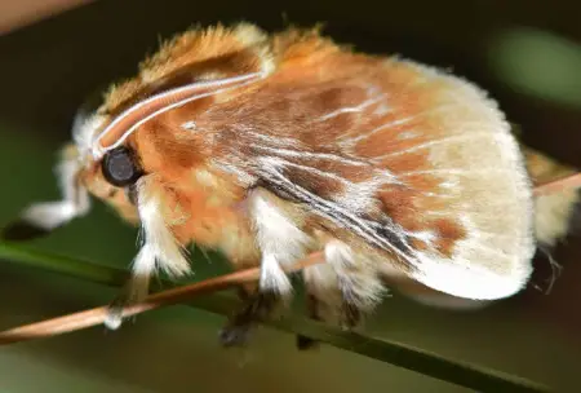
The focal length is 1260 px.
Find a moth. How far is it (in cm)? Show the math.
Position in the image: (305, 175)
Edge pixels: (65, 148), (533, 206)
Apparent size = √((533 - 65)² + (206 - 148)²) = 472 px
Real size ≈ 1.5 cm
Depth = focal length × real size / apparent size = 1260 × 1.5 / 472 = 4.0 cm
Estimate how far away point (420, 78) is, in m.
0.042
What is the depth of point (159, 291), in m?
0.040
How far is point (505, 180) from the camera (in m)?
0.039
